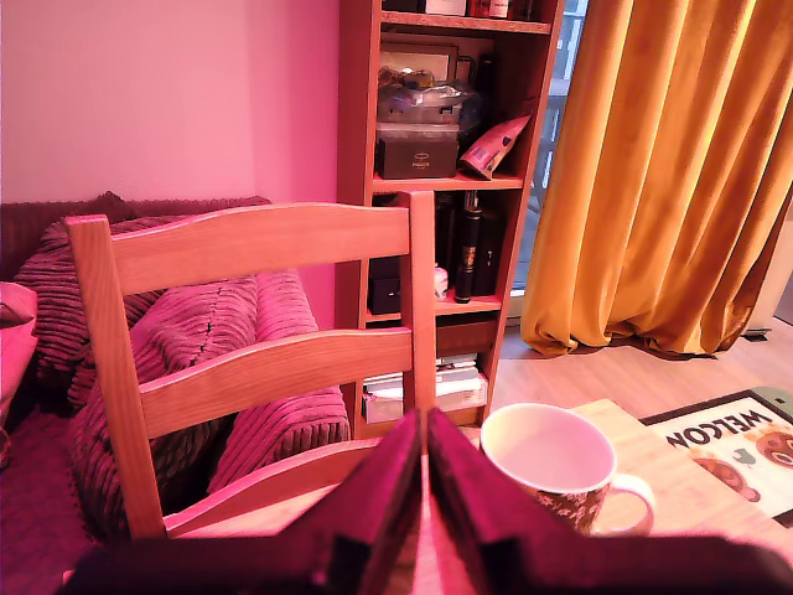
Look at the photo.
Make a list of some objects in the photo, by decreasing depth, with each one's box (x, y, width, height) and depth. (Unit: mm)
yellow curtain: [522, 0, 271, 353]; 1756 mm
welcome doormat: [642, 387, 151, 140]; 1619 mm
black box: [472, 209, 34, 87]; 1352 mm
black box: [368, 278, 32, 37]; 1338 mm
black bottle: [455, 206, 27, 98]; 1319 mm
pink snack bag: [460, 115, 70, 65]; 1224 mm
wooden bookshelf: [336, 0, 228, 438]; 1221 mm
clear plastic container: [377, 84, 95, 40]; 1204 mm
black box: [375, 124, 83, 56]; 1191 mm
corduroy cushion: [15, 216, 167, 192]; 907 mm
sofa: [0, 192, 349, 402]; 812 mm
corduroy cushion: [69, 276, 187, 260]; 792 mm
corduroy cushion: [208, 270, 141, 223]; 689 mm
wooden chair: [67, 192, 368, 346]; 482 mm
patterned mug: [481, 403, 174, 133]; 385 mm

